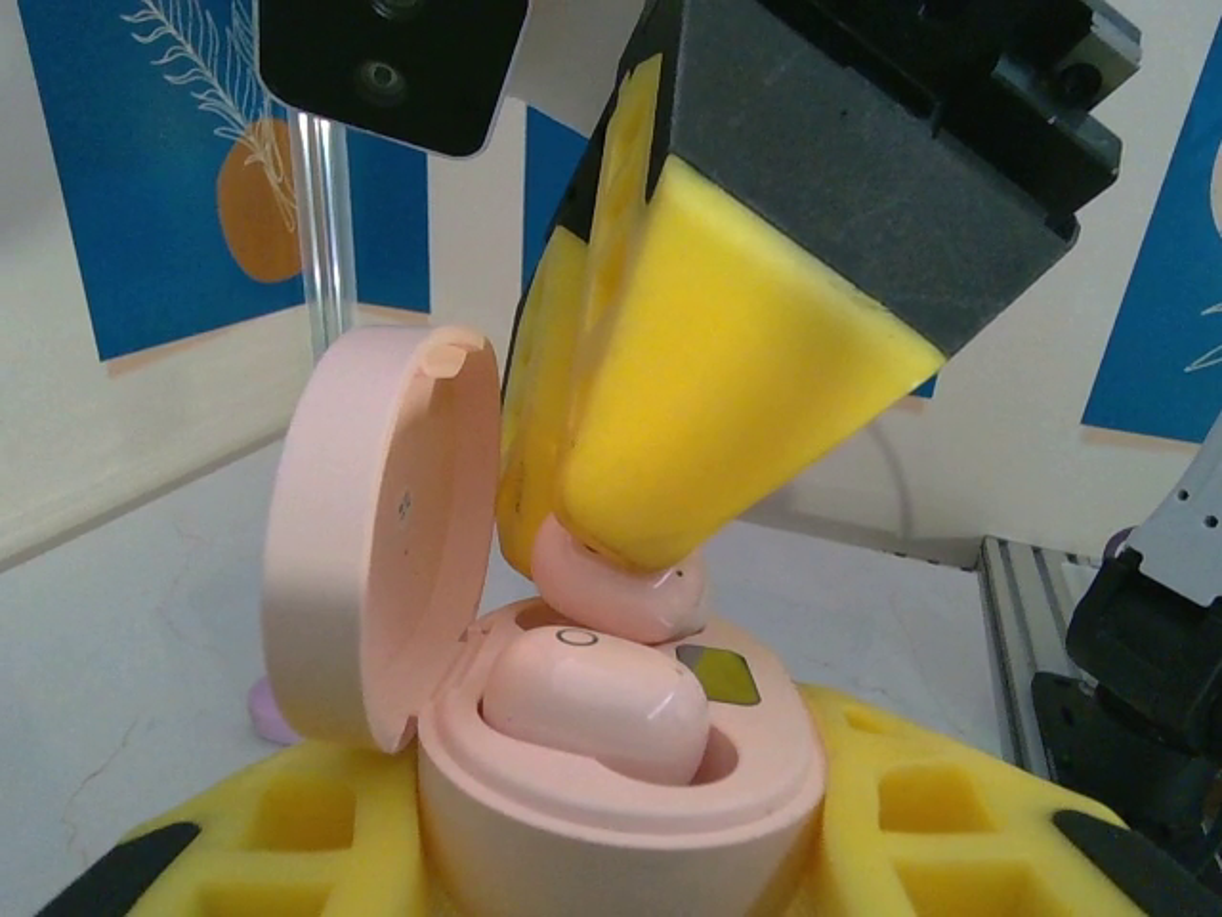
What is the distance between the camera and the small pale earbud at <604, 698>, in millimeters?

64 millimeters

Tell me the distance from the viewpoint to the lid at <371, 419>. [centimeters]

5.5 centimeters

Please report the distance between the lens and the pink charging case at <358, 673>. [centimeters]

5.5 centimeters

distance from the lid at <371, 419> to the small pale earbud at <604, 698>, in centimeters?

3.0 centimeters

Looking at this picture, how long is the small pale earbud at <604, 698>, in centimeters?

2.0 centimeters

